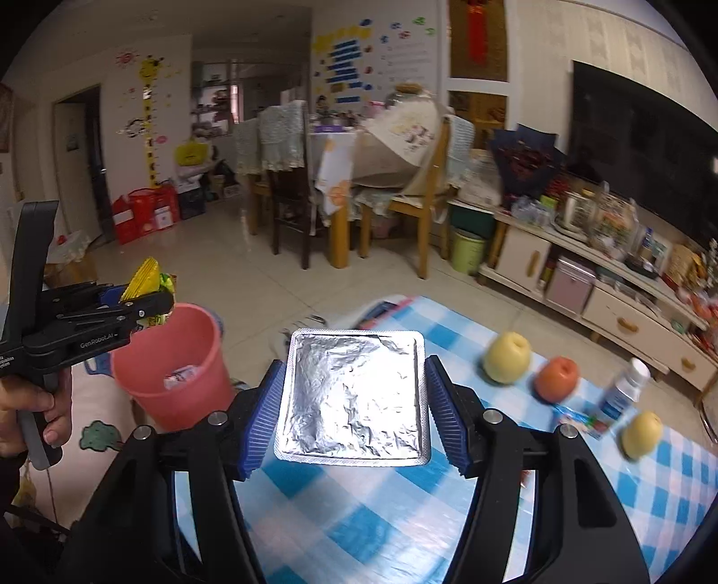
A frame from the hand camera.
Can you tell how far the spot at x=397, y=152 is from the camera? Answer: 114.4 cm
I wonder if the spot at x=423, y=388 is further away from the camera than the spot at x=530, y=496. True or false? Answer: false
is the spot at x=489, y=327 more distant from the lens than the spot at x=298, y=351
True or false? Answer: true
Please determine how far apart the spot at x=298, y=351 and the spot at x=523, y=160 are. Answer: 149.7 cm
What depth does the camera see the spot at x=523, y=160 at? Answer: 109.7 cm
Can you tell how far the spot at x=261, y=143 is from the camera? Answer: 131.6 cm
